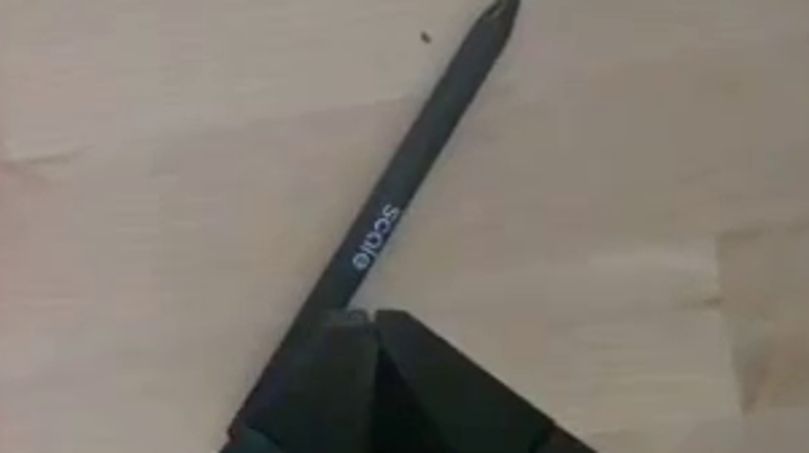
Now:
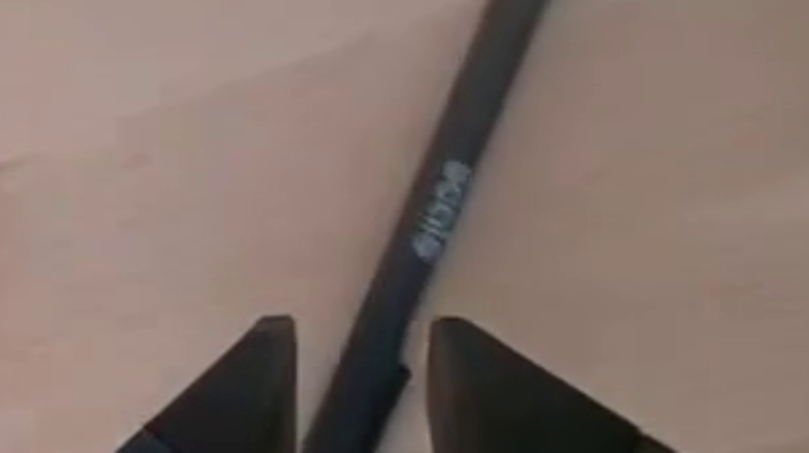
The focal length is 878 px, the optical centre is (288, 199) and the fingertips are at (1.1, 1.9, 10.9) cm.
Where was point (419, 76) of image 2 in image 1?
[372, 141]
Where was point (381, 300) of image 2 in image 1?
[322, 295]
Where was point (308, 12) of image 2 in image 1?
[301, 82]
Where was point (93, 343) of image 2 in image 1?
[103, 301]
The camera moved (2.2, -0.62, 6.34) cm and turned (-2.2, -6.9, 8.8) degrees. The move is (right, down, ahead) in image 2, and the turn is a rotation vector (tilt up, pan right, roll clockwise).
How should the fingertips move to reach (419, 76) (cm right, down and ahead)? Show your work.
In image 1: (372, 141)
Lens distortion: small
Without the rotation = (372, 141) rotated by (2.2, 6.9, -8.8) degrees = (468, 85)
Disparity in x = 468 - 419 = 49 px
Pixels from centre = 468 - 288 = 180 px
Depth = (focal length · move right - pixels from centre · move ahead) / disparity = (878 · 2.2 - 180 · 6.34) / 49 = (1931.6 - 1141.2) / 49 = 790.4 / 49 = 16.1 cm
Right of the camera = (x - centre x) · depth / focal length = (419 - 288) · 16.1 / 878 = 2.4 cm
Down from the camera = (y - centre y) · depth / focal length = (76 - 199) · 16.1 / 878 = -2.3 cm
From the fingertips = (right, down, depth) - fingertips = (2.4, -2.3, 16.1) - (1.1, 1.9, 10.9) = (1.3, -4.2, 5.2) cm
Between the fingers? no
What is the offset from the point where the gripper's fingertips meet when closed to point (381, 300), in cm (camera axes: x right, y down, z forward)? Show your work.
In image 1: (322, 295)
Lens distortion: small
Without the rotation = (322, 295) rotated by (2.2, 6.9, -8.8) degrees = (440, 248)
Disparity in x = 440 - 381 = 59 px
Pixels from centre = 440 - 288 = 152 px
Depth = (focal length · move right - pixels from centre · move ahead) / disparity = (878 · 2.2 - 152 · 6.34) / 59 = (1931.6 - 963.68) / 59 = 967.92 / 59 = 16.4 cm
Right of the camera = (x - centre x) · depth / focal length = (381 - 288) · 16.4 / 878 = 1.7 cm
Down from the camera = (y - centre y) · depth / focal length = (300 - 199) · 16.4 / 878 = 1.9 cm
From the fingertips = (right, down, depth) - fingertips = (1.7, 1.9, 16.4) - (1.1, 1.9, 10.9) = (0.6, 0.0, 5.5) cm
Between the fingers? no
